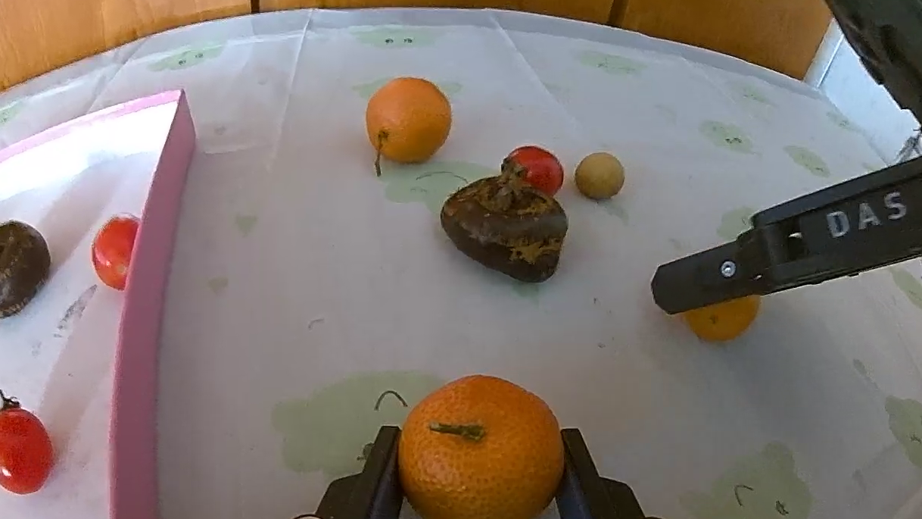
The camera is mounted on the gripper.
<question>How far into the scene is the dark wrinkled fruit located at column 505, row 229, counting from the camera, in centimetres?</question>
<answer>16.5</answer>
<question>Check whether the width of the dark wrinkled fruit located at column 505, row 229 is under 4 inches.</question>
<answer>yes</answer>
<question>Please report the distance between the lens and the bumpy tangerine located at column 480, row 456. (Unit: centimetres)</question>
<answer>9.4</answer>
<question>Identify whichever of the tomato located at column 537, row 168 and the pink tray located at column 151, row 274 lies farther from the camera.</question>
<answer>tomato</answer>
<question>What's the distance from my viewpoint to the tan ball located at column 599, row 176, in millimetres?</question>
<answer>217</answer>
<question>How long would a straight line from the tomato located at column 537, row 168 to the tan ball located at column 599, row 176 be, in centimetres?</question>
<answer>3.7</answer>
